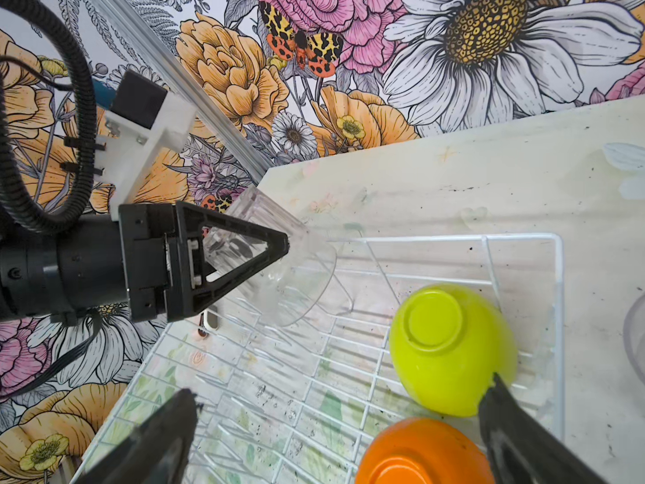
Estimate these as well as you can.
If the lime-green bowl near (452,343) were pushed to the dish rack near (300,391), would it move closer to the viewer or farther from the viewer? farther
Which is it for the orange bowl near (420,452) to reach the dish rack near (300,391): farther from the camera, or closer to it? farther
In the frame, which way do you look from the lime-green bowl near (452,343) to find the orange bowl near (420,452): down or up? down
